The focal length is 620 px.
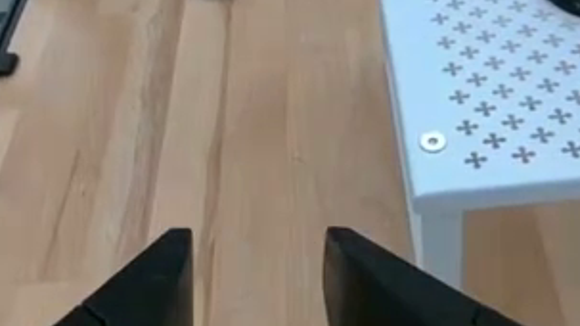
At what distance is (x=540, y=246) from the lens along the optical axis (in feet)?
1.21

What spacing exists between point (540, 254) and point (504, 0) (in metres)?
0.15

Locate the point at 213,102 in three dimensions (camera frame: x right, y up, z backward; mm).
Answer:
(-62, 48, -488)

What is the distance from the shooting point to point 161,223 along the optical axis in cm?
42.7

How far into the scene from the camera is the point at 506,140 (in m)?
0.24

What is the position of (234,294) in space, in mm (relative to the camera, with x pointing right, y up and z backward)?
(-35, -81, -385)

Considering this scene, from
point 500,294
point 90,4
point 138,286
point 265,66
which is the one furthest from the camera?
point 90,4

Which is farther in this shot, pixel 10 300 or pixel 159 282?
pixel 10 300

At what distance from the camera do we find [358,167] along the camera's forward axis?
1.396 ft

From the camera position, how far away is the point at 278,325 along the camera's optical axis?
369mm

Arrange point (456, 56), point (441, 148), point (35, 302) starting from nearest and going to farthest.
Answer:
point (441, 148) < point (456, 56) < point (35, 302)

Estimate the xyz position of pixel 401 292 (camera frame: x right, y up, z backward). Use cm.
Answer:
(1.4, -1.6, -8.2)

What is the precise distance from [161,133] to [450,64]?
0.26 metres

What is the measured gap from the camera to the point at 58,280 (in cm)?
41.2

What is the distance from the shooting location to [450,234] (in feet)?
0.88

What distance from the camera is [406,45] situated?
11.27 inches

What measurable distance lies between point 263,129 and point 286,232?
0.09 m

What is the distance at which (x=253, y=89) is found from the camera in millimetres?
488

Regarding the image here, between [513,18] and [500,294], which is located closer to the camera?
[513,18]

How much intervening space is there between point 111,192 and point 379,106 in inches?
8.04

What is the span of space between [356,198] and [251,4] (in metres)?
0.23

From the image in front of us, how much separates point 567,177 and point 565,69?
5.2 centimetres
